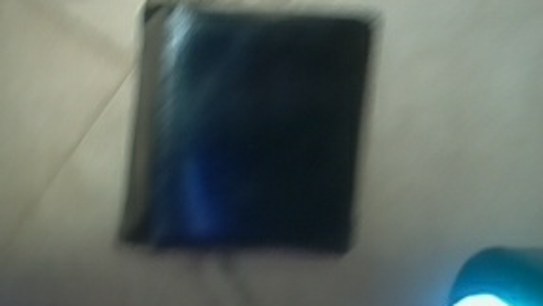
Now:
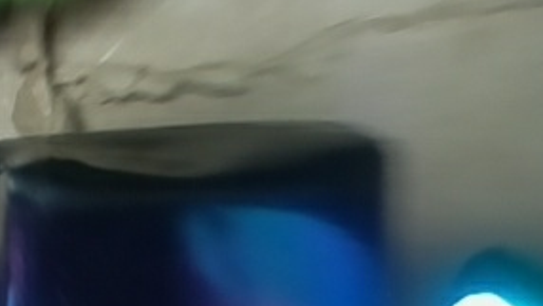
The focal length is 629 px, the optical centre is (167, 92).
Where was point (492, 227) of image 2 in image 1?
[452, 95]
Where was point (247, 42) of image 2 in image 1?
out of view
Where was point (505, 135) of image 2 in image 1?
[464, 36]
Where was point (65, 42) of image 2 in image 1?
out of view
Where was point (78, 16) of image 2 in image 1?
out of view
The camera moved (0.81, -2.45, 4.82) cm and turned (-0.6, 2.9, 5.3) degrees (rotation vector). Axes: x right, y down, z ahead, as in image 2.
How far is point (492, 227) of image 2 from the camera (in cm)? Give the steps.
In image 1: (452, 95)
Lens distortion: too large to triangulate
Depth ~ 8.4 cm
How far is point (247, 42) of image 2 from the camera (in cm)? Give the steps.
In image 1: out of view, so can't triangulate
Depth ~ 8.5 cm
